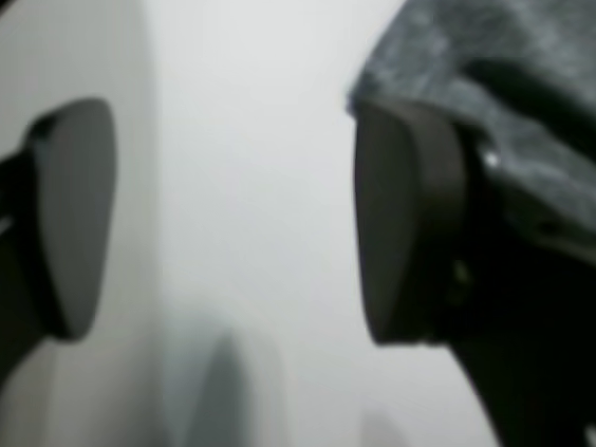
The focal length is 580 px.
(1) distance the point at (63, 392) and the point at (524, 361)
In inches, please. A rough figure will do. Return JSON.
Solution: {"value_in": 5}
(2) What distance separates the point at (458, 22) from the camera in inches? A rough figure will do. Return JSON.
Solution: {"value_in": 8}
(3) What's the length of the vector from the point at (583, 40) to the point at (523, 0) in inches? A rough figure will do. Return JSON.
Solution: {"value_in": 1}
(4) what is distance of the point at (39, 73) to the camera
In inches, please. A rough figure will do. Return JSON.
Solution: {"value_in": 8}
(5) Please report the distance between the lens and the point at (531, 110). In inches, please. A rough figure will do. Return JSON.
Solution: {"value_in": 7}
